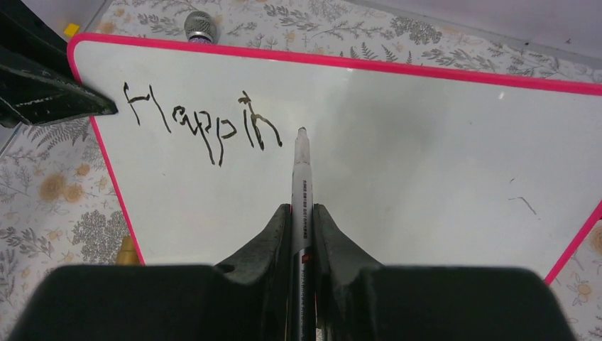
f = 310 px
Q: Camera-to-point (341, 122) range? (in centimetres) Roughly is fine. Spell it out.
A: twenty-two centimetres
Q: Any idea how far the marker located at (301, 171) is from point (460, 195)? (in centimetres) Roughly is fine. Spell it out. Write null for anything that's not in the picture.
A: fourteen centimetres
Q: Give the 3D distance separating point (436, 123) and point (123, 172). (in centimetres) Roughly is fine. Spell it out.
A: twenty-nine centimetres
